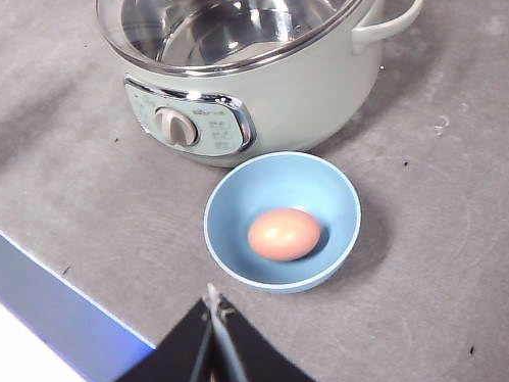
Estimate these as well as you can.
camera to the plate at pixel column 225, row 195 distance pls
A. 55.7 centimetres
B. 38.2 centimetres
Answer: B
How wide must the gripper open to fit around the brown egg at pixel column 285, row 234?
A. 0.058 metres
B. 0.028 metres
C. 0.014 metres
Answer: A
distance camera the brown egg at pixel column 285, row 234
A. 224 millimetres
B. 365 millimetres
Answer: B
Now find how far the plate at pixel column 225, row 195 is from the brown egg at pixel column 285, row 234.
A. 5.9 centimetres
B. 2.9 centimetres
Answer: A
